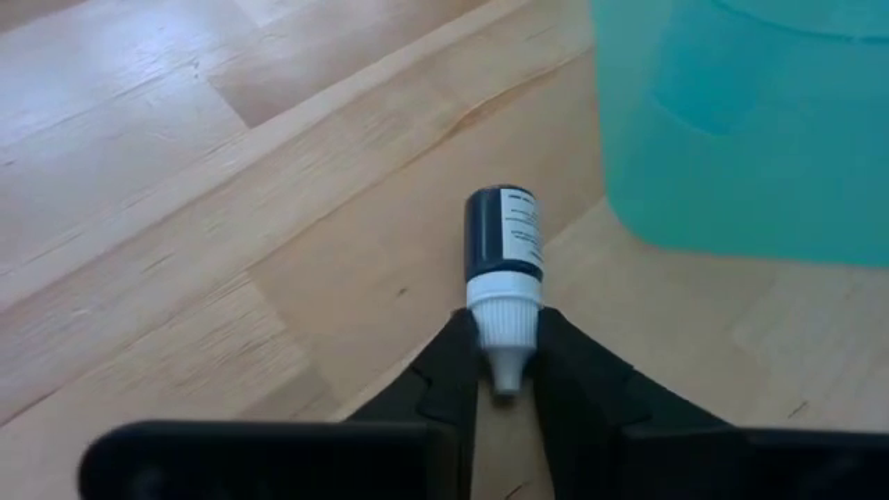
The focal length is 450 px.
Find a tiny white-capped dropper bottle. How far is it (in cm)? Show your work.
Location: (504, 256)
Edge pixels: (503, 185), (503, 395)
Size in pixels = 395 - 185 = 210 px
Actual size: about 4.5 cm
Distance from the camera = focal length * actual size / size in pixels = 450 * 4.5 / 210 = 9.6 cm
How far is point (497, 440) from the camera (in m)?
0.085
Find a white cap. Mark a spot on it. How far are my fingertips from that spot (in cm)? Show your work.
Where the fingertips would meet: at (490, 333), depth: about 11.0 cm
White cap: at (504, 299), depth: about 8.9 cm
Forward = object depth - fingertip depth = 8.9 - 11.0 = -2.1 cm
Right of the fingertips: about 0.1 cm
Down from the fingertips: about -1.0 cm
Total distance = sqrt(forward^2 + right^2 + down^2) = sqrt((-2.1)^2 + 0.1^2 + (-1.0)^2) = 2.3 cm
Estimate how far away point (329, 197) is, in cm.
11.6
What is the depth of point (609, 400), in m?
0.063
